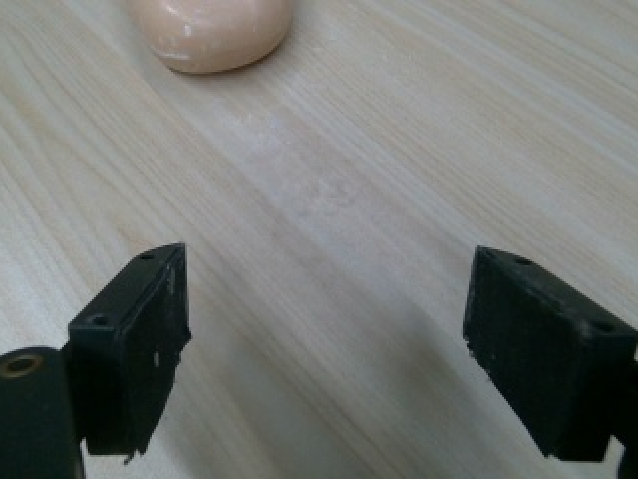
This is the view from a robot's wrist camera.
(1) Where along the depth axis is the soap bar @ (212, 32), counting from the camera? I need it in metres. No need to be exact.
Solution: 0.13 m
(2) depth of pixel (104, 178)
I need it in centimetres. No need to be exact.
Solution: 13 cm
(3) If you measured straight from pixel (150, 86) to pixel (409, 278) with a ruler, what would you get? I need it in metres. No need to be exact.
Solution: 0.11 m
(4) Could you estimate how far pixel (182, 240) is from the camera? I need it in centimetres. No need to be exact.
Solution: 13 cm
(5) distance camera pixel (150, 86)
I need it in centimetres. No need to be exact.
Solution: 15 cm
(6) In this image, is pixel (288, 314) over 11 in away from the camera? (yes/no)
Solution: no
